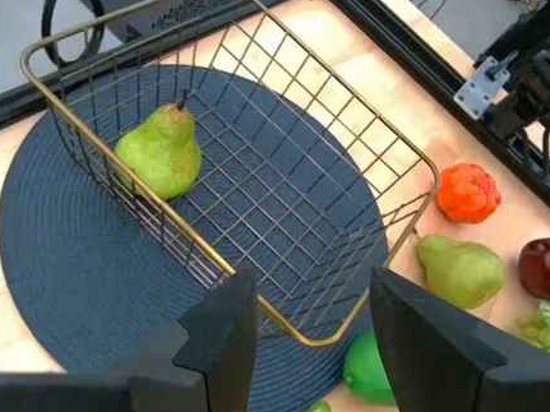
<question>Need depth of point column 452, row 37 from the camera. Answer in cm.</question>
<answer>Maybe 254.2 centimeters.</answer>
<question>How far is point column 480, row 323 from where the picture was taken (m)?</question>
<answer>Its depth is about 0.072 meters.</answer>
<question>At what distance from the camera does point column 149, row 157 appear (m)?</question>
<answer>About 0.339 meters from the camera.</answer>
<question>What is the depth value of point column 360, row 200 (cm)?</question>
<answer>It's roughly 48.9 centimeters from the lens.</answer>
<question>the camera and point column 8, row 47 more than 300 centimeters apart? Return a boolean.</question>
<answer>false</answer>
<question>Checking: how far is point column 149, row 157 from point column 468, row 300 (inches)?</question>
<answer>roughly 13.4 inches</answer>
